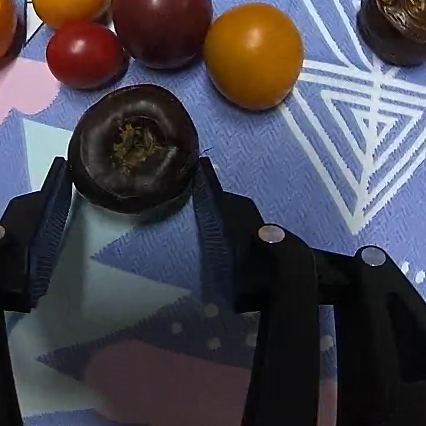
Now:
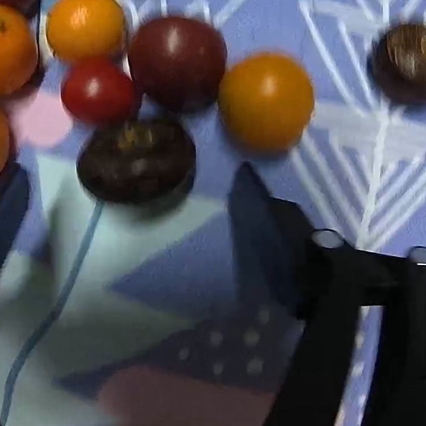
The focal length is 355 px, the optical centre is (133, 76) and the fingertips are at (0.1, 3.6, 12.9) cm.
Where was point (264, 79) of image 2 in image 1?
[249, 31]
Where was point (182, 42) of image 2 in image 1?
out of view
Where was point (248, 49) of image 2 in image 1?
[234, 5]
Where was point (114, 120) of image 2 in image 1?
[98, 81]
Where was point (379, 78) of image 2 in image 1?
[370, 37]
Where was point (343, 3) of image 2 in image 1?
out of view
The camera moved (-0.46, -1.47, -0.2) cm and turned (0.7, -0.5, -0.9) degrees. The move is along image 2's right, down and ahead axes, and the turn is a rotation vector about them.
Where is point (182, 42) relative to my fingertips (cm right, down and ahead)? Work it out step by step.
Same point in image 1: out of view, so can't triangulate
Depth by eye: about 12.5 cm
Right of the camera = (x - centre x) * depth / focal length = (182 - 133) * 12.5 / 355 = 1.7 cm
Down from the camera = (y - centre y) * depth / focal length = (42 - 76) * 12.5 / 355 = -1.2 cm
Offset = (right, down, depth) - fingertips = (1.7, -1.2, 12.5) - (0.1, 3.6, 12.9) = (1.6, -4.8, -0.4) cm
Between the fingers? no
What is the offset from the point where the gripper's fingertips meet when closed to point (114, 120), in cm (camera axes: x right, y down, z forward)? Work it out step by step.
Same point in image 1: (98, 81)
Lens distortion: small
Without the rotation = (98, 81) rotated by (-0.7, 0.5, 0.9) degrees = (101, 85)
Parallax in y = 85 - 120 = -35 px
Pixels from centre = 85 - 76 = 9 px
Depth = (focal length * move down - pixels from centre * move ahead) / parallax = (355 * (-1.47) - 9 * (-0.2)) / (-35) = (-521.85 - (-1.8)) / (-35) = -520.05 / (-35) = 14.9 cm
Right of the camera = (x - centre x) * depth / focal length = (114 - 133) * 14.9 / 355 = -0.8 cm
Down from the camera = (y - centre y) * depth / focal length = (120 - 76) * 14.9 / 355 = 1.8 cm
Offset = (right, down, depth) - fingertips = (-0.8, 1.8, 14.9) - (0.1, 3.6, 12.9) = (-0.9, -1.8, 2.0) cm
Between the fingers? no
